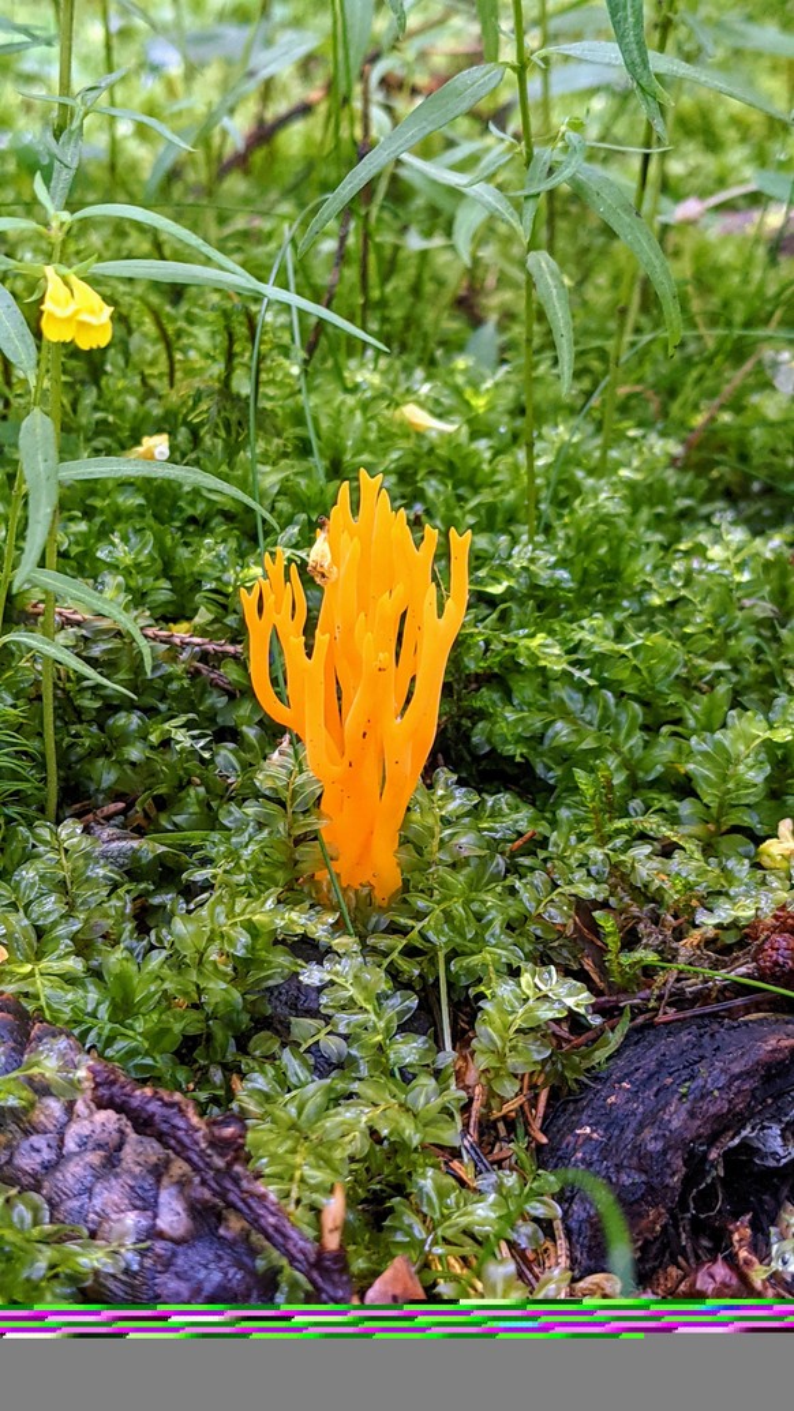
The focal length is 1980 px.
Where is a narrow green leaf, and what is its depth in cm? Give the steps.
Location: (225, 282)
Endpoints: (94, 266), (386, 348)
Span in pixels = √((386 − 94)² + (348 − 266)²) = 303 px
Real span ≈ 4.3 cm
Depth = focal length × real span / span in pixels = 1980 × 4.3 / 303 = 28.1 cm
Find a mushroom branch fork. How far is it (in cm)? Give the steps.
Location: (360, 670)
Endpoints: (360, 885), (364, 475)
Span in pixels = √((364 − 360)² + (885 − 475)²) = 410 px
Real span ≈ 6.2 cm
Depth = focal length × real span / span in pixels = 1980 × 6.2 / 410 = 29.9 cm
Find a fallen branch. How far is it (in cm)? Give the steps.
Location: (148, 631)
Endpoints: (26, 608), (240, 650)
Span in pixels = √((240 − 26)² + (650 − 608)²) = 218 px
Real span ≈ 3.9 cm
Depth = focal length × real span / span in pixels = 1980 × 3.9 / 218 = 35.4 cm
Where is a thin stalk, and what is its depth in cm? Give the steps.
Location: (49, 610)
Endpoints: (49, 821), (53, 344)
Span in pixels = √((53 − 49)² + (821 − 344)²) = 477 px
Real span ≈ 7.7 cm
Depth = focal length × real span / span in pixels = 1980 × 7.7 / 477 = 32.0 cm
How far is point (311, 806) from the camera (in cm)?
32.0
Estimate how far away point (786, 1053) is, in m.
0.295
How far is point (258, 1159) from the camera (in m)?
0.274
